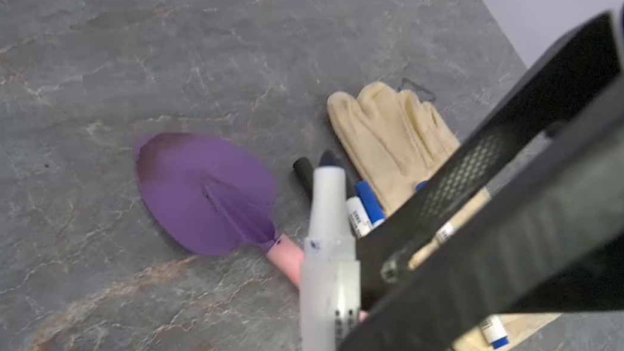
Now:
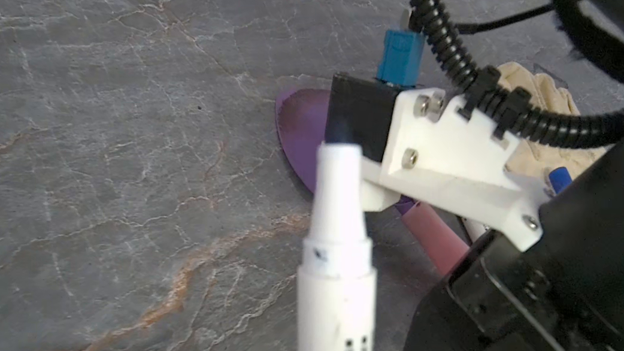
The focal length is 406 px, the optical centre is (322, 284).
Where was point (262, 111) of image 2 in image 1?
[119, 160]
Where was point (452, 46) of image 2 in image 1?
moved
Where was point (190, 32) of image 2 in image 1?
[32, 84]
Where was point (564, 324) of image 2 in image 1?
moved
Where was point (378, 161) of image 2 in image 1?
moved
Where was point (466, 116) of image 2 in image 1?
moved
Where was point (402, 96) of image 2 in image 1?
moved
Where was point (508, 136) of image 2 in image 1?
moved
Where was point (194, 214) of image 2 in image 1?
[47, 281]
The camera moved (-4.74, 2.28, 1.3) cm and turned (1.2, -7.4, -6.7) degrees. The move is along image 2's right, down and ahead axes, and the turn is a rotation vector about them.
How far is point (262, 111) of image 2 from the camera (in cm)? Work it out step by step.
Same point in image 1: (119, 160)
Lens distortion: small, but non-square pixels can throw off triangulation
Depth: about 25.8 cm
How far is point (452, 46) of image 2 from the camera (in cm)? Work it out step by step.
Same point in image 1: it moved, so can't triangulate
Depth: about 12.9 cm
